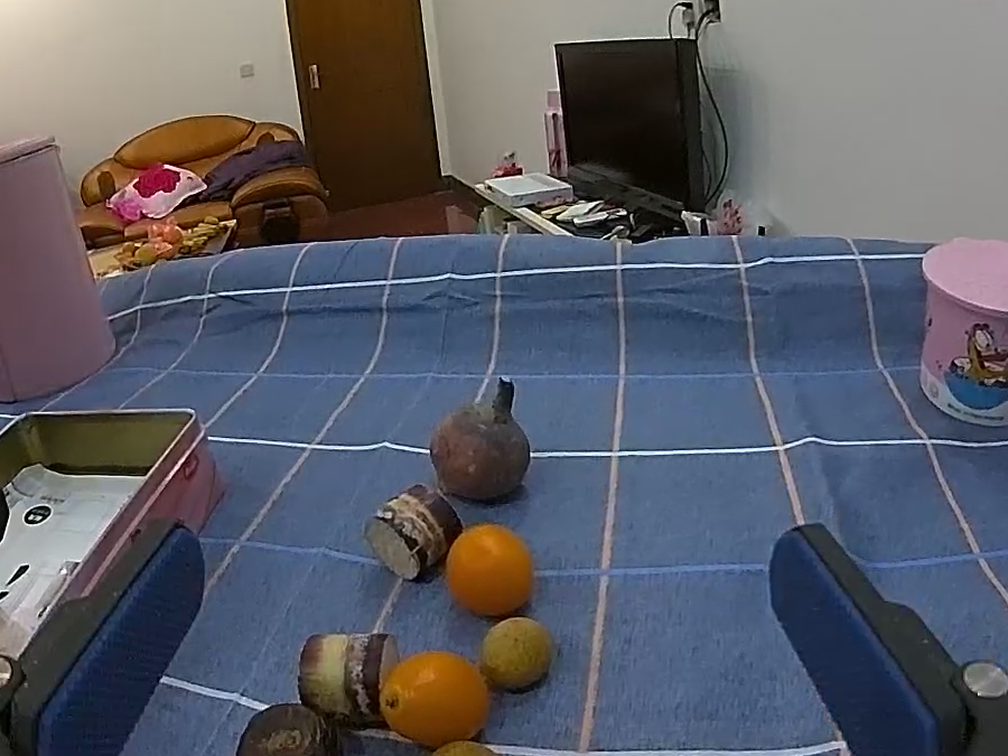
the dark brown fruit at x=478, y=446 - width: 5 centimetres
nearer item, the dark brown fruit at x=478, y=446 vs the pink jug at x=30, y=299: the dark brown fruit
